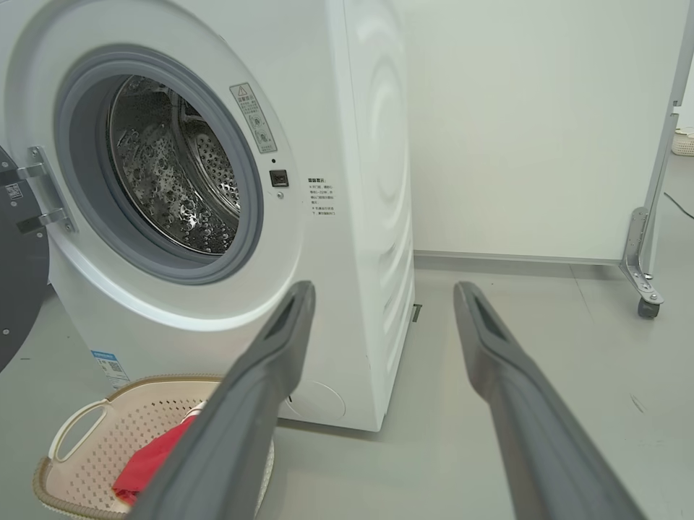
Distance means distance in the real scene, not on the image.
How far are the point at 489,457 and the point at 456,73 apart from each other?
0.88m

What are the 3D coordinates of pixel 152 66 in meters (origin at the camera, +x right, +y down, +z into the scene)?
(-0.236, -0.234, 0.453)

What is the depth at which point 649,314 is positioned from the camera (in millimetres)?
827

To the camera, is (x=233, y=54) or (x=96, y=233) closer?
(x=233, y=54)

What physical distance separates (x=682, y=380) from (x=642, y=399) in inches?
4.47

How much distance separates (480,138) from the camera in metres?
0.95

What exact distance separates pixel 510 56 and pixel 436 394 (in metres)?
0.81

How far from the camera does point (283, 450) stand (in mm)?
641

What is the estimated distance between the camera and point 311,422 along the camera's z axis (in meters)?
0.66

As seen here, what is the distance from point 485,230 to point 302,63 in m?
0.81

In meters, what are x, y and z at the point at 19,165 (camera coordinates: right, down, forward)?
(-0.509, -0.146, 0.571)

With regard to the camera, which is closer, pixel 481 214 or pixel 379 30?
pixel 379 30

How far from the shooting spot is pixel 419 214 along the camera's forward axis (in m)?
1.09

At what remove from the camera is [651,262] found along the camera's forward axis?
94.0cm

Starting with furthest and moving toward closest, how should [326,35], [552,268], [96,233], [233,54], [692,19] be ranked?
[552,268], [692,19], [96,233], [233,54], [326,35]

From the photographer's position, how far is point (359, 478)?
570 millimetres

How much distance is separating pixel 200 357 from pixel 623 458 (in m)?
0.75

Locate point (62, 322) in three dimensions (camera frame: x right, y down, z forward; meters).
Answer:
(-0.928, 0.204, 1.171)

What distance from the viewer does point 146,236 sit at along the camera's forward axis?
0.68 meters

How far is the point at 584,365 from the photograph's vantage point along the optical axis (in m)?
0.73

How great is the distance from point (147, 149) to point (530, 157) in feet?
2.90

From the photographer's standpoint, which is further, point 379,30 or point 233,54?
point 379,30

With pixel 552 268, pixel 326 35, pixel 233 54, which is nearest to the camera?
pixel 326 35
